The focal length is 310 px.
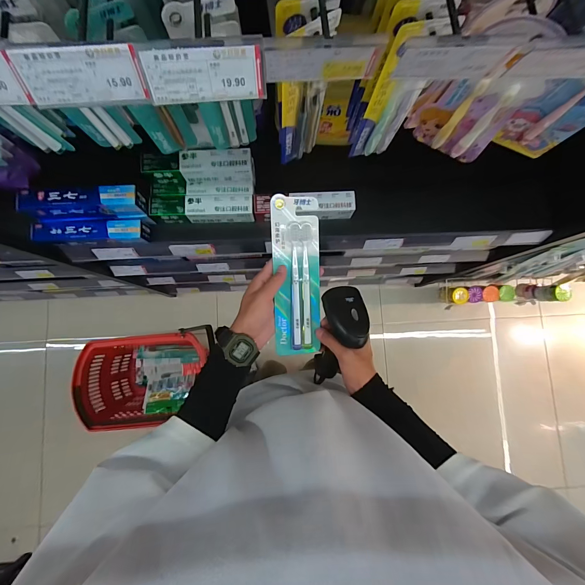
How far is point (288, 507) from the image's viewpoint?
0.226m

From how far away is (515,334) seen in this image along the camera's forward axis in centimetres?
160.8

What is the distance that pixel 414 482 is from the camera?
0.272 meters

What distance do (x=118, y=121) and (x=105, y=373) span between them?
1022 millimetres

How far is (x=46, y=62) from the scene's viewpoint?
246 mm

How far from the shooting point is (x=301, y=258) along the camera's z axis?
1.487 feet

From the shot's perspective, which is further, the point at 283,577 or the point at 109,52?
the point at 109,52

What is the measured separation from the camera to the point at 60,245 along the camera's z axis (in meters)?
0.688

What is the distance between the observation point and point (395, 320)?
1.483m

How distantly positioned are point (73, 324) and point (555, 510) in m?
1.837

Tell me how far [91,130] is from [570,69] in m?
0.591

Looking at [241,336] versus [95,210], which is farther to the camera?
[95,210]

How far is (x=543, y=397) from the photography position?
1.477m

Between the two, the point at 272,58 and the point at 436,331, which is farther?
the point at 436,331

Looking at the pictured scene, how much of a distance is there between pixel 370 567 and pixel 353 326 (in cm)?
28.3

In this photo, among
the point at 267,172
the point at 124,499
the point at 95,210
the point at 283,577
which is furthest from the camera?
the point at 267,172

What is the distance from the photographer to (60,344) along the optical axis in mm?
1462

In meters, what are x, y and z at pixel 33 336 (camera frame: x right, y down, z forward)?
(-1.181, 0.202, 1.402)

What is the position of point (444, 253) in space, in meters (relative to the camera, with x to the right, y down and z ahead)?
(0.457, -0.116, 0.925)

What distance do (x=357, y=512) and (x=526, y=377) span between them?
69.85 inches

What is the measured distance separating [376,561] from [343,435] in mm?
153

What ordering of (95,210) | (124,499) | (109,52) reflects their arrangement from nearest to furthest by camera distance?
(109,52)
(124,499)
(95,210)

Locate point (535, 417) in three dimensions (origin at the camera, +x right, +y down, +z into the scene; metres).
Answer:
(1.196, 0.613, 1.510)
